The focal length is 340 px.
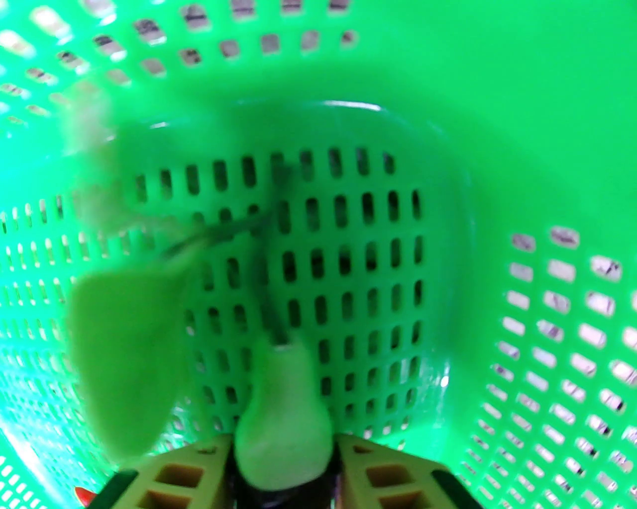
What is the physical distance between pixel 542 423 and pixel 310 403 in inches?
2.54

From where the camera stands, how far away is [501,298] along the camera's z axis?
0.07 m

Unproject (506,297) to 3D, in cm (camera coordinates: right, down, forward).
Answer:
(5.7, 1.0, 7.2)

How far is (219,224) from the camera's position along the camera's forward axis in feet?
0.25

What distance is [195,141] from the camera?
0.237 ft

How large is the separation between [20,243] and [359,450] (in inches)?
4.46

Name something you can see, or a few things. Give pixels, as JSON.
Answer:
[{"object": "green basket", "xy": [497, 149]}]

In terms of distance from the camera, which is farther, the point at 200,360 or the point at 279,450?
the point at 200,360

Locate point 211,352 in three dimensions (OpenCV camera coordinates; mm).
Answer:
(-21, 26, 87)

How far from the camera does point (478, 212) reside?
0.246 feet

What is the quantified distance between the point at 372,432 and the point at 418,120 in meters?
0.09

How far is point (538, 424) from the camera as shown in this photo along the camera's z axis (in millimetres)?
59

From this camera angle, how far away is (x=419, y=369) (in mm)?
91

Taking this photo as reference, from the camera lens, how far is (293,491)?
0.215ft

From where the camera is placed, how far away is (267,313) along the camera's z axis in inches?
3.26

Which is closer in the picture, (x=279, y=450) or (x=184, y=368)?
(x=279, y=450)

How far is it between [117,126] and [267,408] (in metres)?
0.07
